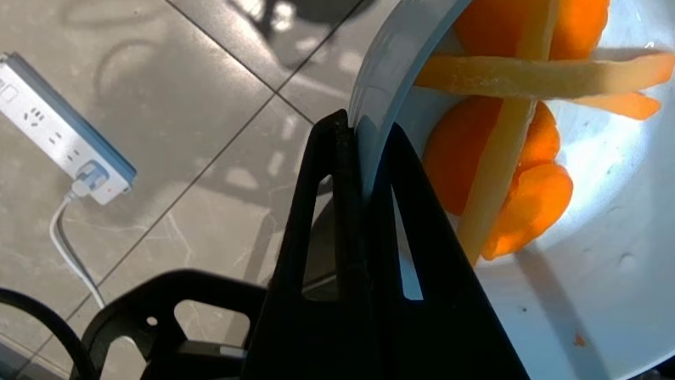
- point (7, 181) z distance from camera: 72 centimetres
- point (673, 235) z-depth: 18 centimetres
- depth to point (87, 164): 67 centimetres
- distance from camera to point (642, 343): 17 centimetres
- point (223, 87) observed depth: 66 centimetres
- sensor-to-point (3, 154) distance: 70 centimetres
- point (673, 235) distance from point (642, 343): 4 centimetres
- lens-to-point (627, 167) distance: 19 centimetres
